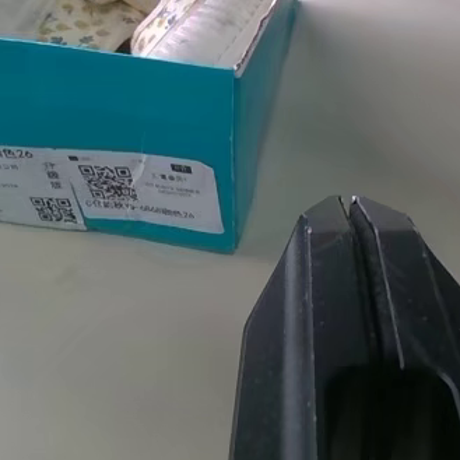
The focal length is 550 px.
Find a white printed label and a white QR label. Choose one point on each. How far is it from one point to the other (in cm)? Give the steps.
White printed label: at (4, 183), depth: about 18.3 cm
White QR label: at (120, 186), depth: about 17.8 cm
Gap in the image plane: about 4.1 cm
Depth gap = 18.3 - 17.8 = 0.5 cm
Total distance = sqrt(gap in the image plane^2 + depth gap^2) = sqrt(4.1^2 + 0.5^2) = 4.1 cm
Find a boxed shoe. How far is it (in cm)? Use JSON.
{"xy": [52, 120], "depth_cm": 15.9}
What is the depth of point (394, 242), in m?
0.074
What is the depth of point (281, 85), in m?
0.277
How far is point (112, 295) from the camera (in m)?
0.190
